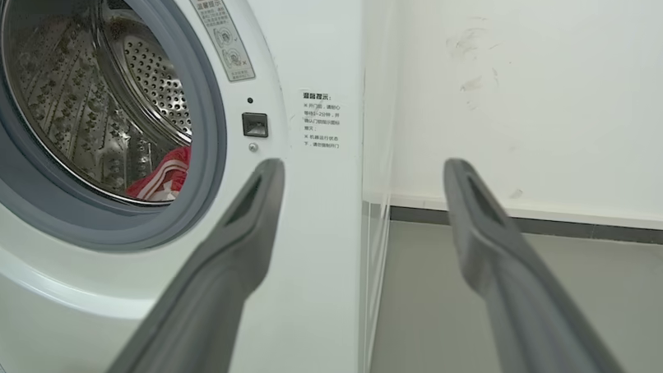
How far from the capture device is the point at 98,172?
2.391ft

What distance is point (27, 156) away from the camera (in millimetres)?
531

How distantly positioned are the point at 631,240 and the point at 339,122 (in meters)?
0.996

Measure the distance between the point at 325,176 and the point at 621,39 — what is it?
2.580 feet

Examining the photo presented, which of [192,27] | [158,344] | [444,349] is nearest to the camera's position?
[158,344]

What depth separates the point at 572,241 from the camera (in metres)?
0.990

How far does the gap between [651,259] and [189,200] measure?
1.038m

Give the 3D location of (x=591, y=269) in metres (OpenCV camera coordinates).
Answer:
(0.596, 0.192, 0.904)

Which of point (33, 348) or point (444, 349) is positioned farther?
point (444, 349)

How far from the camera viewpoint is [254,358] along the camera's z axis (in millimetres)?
497

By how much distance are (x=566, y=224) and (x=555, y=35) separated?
468mm

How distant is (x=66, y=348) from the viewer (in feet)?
1.880

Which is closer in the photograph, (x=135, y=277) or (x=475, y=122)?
(x=135, y=277)

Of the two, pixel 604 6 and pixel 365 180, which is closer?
pixel 365 180

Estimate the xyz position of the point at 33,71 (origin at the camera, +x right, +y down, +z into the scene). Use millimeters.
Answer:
(-476, -185, 651)

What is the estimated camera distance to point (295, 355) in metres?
0.480

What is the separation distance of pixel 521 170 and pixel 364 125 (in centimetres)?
75.4

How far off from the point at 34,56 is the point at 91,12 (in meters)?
0.131

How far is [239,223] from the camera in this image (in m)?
0.089

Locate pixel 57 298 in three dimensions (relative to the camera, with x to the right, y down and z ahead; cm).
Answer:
(-33.5, 13.7, 52.5)

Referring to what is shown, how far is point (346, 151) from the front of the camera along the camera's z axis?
338 mm

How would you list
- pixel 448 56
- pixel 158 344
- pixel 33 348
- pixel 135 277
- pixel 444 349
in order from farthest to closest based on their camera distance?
pixel 448 56 > pixel 444 349 > pixel 33 348 > pixel 135 277 > pixel 158 344

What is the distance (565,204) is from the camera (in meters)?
0.963
